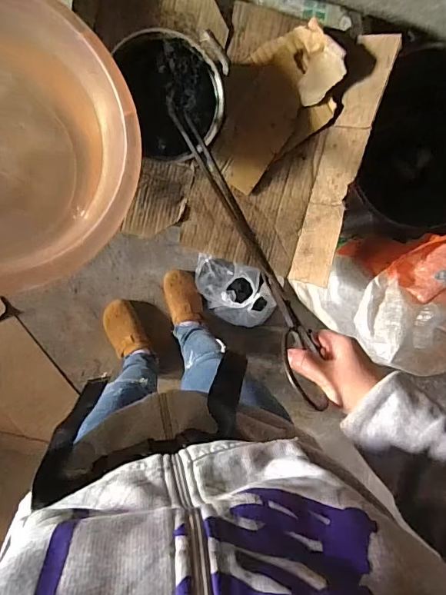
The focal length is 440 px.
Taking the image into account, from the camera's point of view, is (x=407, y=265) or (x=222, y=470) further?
(x=407, y=265)

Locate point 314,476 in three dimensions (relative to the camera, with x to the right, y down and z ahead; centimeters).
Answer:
(6.2, 12.0, 29.3)

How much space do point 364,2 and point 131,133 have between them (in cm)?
71.7

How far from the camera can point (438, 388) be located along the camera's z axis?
1519 mm

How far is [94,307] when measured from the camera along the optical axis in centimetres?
131.3

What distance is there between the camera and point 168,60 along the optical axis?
773mm

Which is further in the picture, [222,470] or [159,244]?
[159,244]

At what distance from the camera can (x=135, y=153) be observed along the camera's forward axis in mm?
497

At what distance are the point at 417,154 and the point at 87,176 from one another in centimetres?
100.4

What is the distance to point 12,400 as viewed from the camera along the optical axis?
4.298ft

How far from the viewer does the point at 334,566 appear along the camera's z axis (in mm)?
206

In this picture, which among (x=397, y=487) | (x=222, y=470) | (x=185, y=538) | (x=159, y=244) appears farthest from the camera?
(x=159, y=244)

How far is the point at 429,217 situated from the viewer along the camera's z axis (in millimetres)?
1252

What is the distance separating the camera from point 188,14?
831mm

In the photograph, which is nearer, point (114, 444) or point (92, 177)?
point (114, 444)

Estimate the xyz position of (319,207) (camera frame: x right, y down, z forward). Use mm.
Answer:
(199, -187, 901)

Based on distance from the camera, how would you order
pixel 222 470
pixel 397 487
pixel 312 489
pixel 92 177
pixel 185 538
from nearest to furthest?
pixel 185 538, pixel 312 489, pixel 222 470, pixel 397 487, pixel 92 177

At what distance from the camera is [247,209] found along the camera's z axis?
92.3 centimetres

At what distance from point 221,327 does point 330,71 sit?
721 millimetres

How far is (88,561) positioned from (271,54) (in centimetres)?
89.4

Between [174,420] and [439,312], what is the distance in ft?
2.63

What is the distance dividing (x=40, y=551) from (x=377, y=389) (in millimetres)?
311

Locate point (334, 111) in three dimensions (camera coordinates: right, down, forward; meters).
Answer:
(0.221, -0.369, 0.868)
